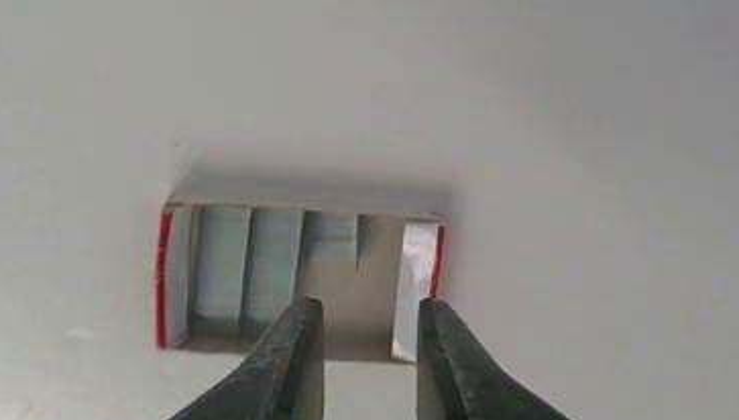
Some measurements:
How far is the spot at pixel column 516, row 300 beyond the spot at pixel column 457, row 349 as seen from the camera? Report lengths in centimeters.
Approximately 11.6 centimetres
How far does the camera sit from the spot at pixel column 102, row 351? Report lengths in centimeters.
Approximately 22.5 centimetres
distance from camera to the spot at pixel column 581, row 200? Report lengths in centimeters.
Approximately 22.5 centimetres
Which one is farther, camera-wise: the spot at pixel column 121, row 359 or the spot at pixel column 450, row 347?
The spot at pixel column 121, row 359
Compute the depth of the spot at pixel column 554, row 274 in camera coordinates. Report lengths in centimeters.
Approximately 22.9 centimetres
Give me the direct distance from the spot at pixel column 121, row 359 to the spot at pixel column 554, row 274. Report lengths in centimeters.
Approximately 11.5 centimetres
